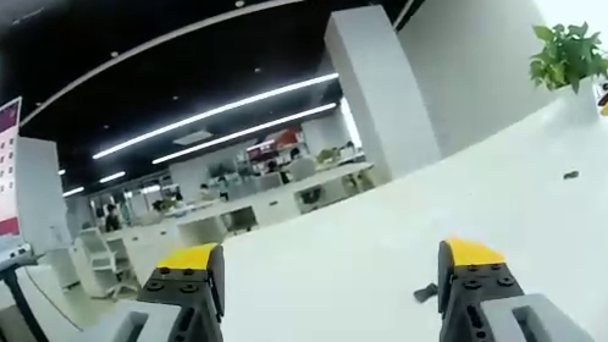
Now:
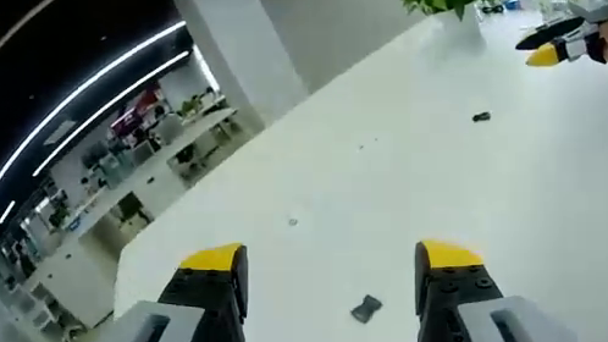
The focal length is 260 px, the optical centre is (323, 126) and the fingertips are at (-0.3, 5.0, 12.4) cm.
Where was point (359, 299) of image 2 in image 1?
[424, 285]
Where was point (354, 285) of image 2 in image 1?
[425, 277]
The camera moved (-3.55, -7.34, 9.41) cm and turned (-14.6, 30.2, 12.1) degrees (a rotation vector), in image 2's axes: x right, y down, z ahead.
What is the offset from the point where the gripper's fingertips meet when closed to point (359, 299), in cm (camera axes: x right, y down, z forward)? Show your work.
In image 1: (424, 285)
Lens distortion: significant, but it mostly cancels in the depth
Corrected for the turn = (424, 285) rotated by (14.6, -30.2, -12.1) degrees = (299, 190)
Parallax in y = 190 - 299 = -109 px
Pixels from centre = 190 - 126 = 64 px
Depth = (focal length · move down - pixels from centre · move ahead) / parallax = (260 · (-7.34) - 64 · 9.41) / (-109) = (-1908.4 - 602.24) / (-109) = -2510.64 / (-109) = 23.0 cm
Right of the camera ≈ 3.8 cm
Down from the camera ≈ 18.5 cm
From the fingertips = (right, down, depth) - fingertips = (3.8, 18.5, 23.0) - (-0.3, 5.0, 12.4) = (4.1, 13.5, 10.6) cm
Is that point where the fingertips would close? no
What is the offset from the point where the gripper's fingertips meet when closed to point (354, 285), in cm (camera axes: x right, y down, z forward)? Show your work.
In image 1: (425, 277)
Lens distortion: significant, but it mostly cancels in the depth
Corrected for the turn = (425, 277) rotated by (14.6, -30.2, -12.1) degrees = (299, 183)
Parallax in y = 183 - 285 = -102 px
Pixels from centre = 183 - 126 = 57 px
Depth = (focal length · move down - pixels from centre · move ahead) / parallax = (260 · (-7.34) - 57 · 9.41) / (-102) = (-1908.4 - 536.37) / (-102) = -2444.77 / (-102) = 24.0 cm
Right of the camera ≈ 3.3 cm
Down from the camera ≈ 17.0 cm
From the fingertips = (right, down, depth) - fingertips = (3.3, 17.0, 24.0) - (-0.3, 5.0, 12.4) = (3.6, 12.0, 11.6) cm
Is that point where the fingertips would close? no
